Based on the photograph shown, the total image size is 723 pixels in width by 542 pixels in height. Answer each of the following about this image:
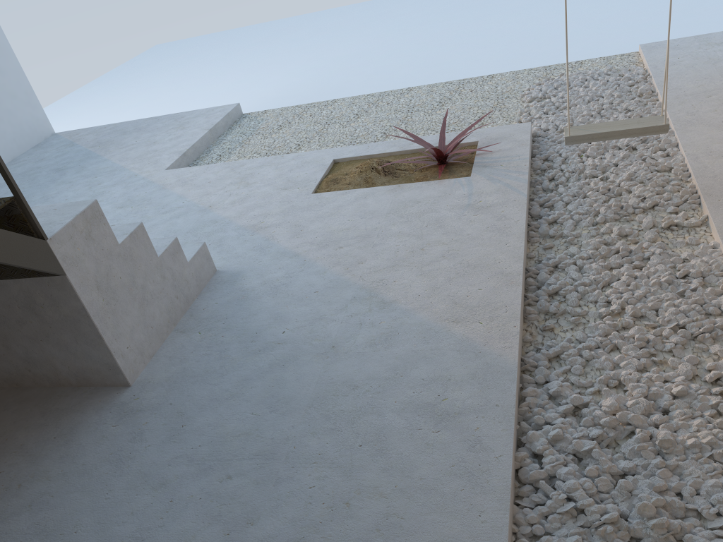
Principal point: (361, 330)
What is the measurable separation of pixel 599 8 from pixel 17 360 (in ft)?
31.1

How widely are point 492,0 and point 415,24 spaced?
1524 mm

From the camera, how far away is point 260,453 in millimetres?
2216

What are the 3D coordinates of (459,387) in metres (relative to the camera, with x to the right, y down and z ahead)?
(0.36, 0.21, 2.26)

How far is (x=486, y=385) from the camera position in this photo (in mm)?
2241

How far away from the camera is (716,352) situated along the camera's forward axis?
2265 millimetres

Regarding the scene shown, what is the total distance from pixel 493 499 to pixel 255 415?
0.98 m

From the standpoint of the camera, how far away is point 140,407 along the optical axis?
8.48ft

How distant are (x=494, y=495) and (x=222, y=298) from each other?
184cm

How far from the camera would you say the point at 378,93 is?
19.3ft

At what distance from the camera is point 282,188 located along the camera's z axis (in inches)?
165

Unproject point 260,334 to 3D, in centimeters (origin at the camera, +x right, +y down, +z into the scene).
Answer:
(-46, 2, 282)

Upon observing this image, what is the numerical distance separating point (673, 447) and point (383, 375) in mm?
1021

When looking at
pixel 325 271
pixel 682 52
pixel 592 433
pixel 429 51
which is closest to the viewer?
pixel 592 433

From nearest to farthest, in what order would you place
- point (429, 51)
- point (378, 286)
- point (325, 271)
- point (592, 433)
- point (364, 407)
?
point (592, 433) → point (364, 407) → point (378, 286) → point (325, 271) → point (429, 51)

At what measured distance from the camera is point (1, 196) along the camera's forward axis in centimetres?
548

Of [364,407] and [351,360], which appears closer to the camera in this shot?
[364,407]

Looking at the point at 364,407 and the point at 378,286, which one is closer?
the point at 364,407

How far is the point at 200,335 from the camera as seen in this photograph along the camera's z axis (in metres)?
2.93

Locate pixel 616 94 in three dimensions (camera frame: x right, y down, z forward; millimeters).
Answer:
(1809, -1671, 4419)

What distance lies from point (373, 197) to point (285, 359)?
150 cm

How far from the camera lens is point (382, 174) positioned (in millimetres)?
3997

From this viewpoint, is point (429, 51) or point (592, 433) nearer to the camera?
point (592, 433)
